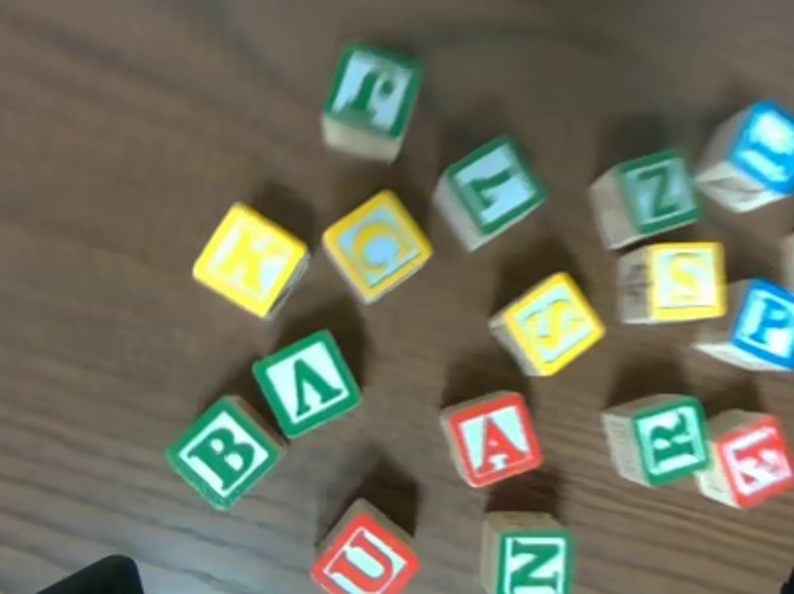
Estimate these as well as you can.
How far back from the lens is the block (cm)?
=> about 23.8 cm
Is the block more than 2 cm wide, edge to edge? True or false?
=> true
